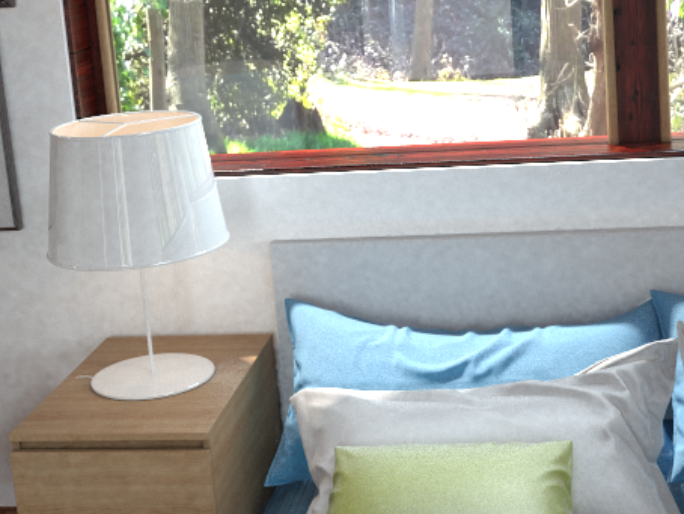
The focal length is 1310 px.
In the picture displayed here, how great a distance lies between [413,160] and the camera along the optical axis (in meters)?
3.15

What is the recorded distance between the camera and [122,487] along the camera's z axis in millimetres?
2753

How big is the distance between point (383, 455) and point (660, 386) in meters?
0.61

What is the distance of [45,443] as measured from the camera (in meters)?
2.78

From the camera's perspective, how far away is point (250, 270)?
3.26 metres

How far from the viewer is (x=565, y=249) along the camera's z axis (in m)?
3.07

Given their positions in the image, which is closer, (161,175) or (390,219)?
(161,175)

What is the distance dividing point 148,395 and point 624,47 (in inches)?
53.7

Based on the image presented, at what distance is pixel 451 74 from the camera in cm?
318

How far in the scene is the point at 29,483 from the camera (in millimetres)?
2786

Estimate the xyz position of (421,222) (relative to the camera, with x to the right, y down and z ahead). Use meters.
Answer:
(0.19, -0.08, 3.15)

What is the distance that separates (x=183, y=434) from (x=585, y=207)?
1076 mm

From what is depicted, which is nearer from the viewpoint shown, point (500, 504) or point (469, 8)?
point (500, 504)

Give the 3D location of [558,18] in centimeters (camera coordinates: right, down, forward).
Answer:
(52, -57, 311)

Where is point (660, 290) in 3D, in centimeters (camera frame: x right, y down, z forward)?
(74, 7, 306)

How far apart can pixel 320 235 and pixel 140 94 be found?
1.96ft

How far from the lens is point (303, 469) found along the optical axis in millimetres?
2932

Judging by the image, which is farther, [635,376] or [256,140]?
[256,140]

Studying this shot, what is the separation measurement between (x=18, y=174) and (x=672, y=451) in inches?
66.7

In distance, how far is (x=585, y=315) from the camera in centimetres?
311

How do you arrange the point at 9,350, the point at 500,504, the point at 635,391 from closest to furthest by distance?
1. the point at 500,504
2. the point at 635,391
3. the point at 9,350

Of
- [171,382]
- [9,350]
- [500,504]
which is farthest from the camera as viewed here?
[9,350]

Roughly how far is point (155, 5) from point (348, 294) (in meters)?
0.87
